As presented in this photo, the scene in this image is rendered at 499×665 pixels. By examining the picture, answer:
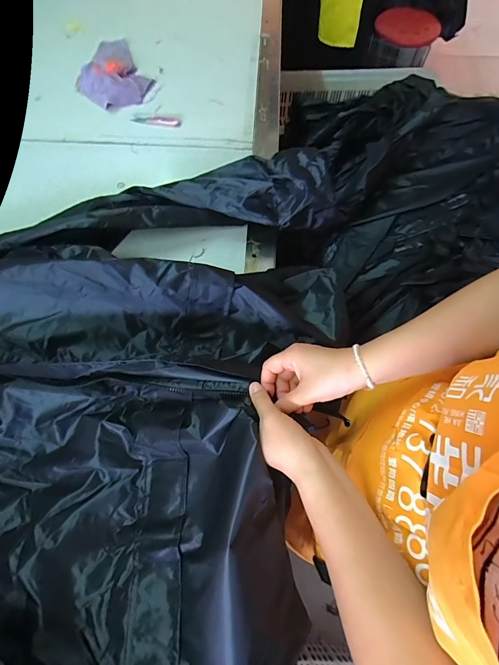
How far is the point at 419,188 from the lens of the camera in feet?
2.77

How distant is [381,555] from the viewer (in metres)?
0.28

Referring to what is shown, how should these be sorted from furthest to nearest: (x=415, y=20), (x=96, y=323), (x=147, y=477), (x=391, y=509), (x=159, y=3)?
(x=415, y=20) > (x=159, y=3) > (x=96, y=323) > (x=147, y=477) > (x=391, y=509)

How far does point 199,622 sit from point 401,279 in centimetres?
75.0

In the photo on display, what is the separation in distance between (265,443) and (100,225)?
1.316ft

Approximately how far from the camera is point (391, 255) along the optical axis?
83.6 centimetres

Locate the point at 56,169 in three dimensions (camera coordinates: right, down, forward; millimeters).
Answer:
(-365, -308, 640)

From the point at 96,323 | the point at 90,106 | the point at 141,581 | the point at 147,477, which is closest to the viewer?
the point at 141,581

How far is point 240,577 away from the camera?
1.084 ft

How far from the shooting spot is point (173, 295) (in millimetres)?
450

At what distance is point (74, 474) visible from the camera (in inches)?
16.45

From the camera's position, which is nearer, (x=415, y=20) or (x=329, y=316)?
(x=329, y=316)

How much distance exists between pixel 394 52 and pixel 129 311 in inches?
84.71

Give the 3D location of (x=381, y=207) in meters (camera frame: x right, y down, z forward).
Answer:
(0.337, -0.319, 0.865)

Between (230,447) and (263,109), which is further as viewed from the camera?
(263,109)

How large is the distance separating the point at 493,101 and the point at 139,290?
0.94 meters

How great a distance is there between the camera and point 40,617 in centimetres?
35.8

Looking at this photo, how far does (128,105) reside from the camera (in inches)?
27.74

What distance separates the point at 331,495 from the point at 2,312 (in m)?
0.47

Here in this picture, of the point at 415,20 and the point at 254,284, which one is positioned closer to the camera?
the point at 254,284

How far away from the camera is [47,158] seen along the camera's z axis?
0.65 meters

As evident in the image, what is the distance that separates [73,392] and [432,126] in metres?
0.97

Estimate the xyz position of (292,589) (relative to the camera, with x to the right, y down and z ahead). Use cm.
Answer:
(5.0, 30.3, 40.0)
